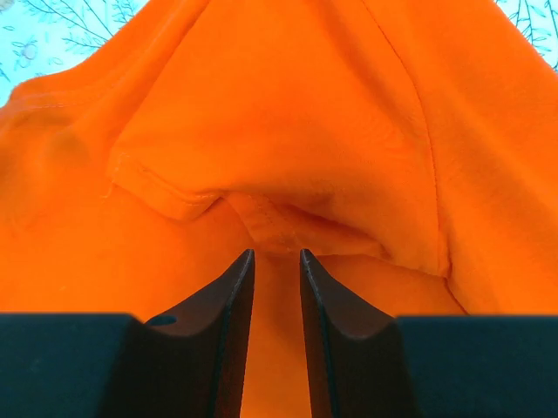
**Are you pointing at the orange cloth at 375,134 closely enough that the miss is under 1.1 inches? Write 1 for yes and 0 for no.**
0

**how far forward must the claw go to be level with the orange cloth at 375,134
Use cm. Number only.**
4.7

